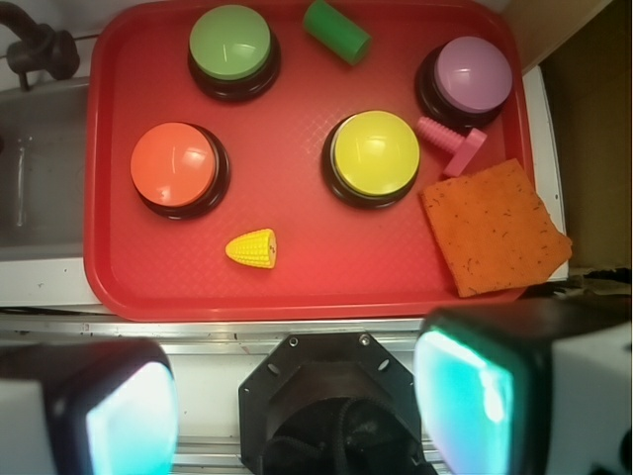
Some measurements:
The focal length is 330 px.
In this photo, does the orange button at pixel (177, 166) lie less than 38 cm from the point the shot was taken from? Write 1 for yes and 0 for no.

1

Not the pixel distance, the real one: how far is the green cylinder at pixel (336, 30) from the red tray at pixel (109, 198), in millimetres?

It comes to 267 mm.

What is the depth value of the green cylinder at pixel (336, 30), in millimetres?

Roughly 299 mm.

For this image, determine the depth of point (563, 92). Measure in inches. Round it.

Approximately 12 in.

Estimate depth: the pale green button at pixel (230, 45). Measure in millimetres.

Somewhere near 282 mm.

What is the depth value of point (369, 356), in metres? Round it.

Approximately 0.29 m.

